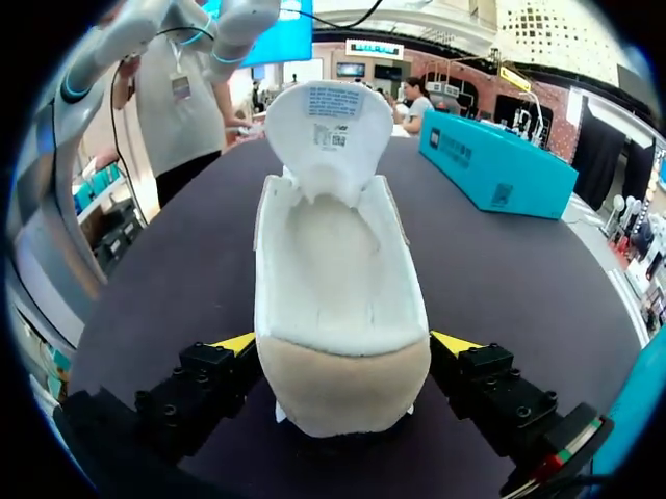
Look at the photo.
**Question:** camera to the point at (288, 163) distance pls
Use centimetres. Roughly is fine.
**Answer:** The depth is 13 cm.

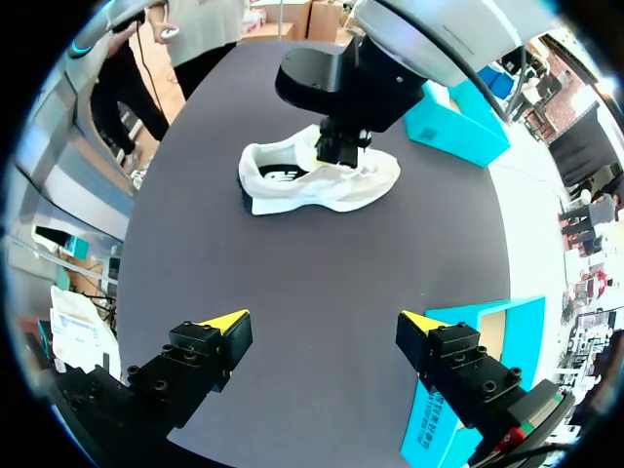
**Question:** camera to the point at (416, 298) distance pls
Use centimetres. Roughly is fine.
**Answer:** The depth is 35 cm.

